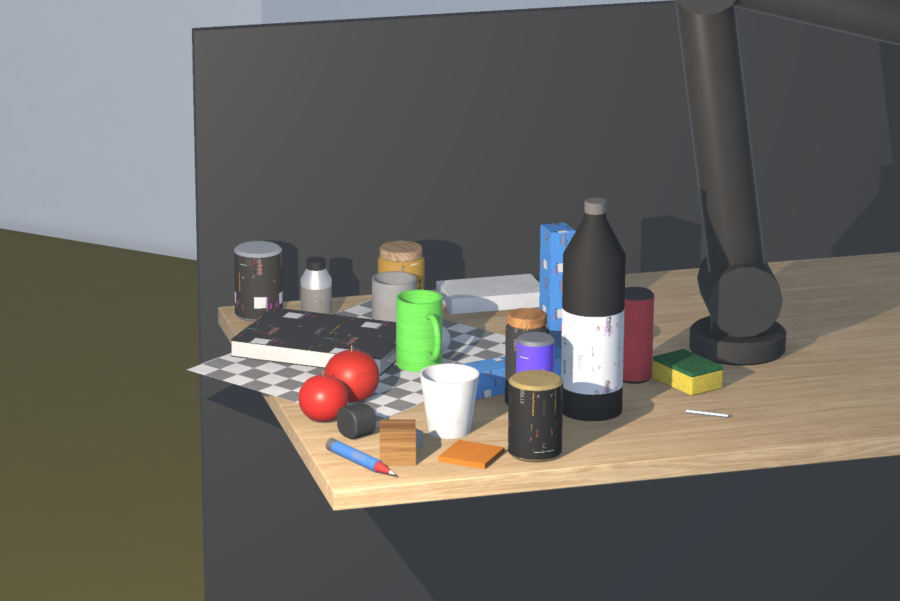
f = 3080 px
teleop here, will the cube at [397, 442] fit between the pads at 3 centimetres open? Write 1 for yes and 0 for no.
0
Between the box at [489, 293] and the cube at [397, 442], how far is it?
My estimate is 68 centimetres.
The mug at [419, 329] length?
About 12 centimetres, I think.
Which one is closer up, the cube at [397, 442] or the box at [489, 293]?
The cube is closest.
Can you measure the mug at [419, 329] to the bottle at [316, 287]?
Roughly 26 centimetres in a straight line.
